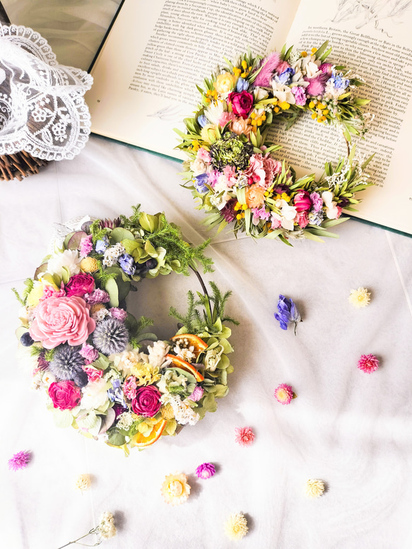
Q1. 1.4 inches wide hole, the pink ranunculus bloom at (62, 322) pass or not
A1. No

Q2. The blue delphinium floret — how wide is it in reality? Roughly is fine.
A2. 1 inch

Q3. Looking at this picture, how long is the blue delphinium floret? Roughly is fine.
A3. 2 inches

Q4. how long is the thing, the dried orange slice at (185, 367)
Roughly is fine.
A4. 2 inches

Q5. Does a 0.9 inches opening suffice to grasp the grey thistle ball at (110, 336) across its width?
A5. No

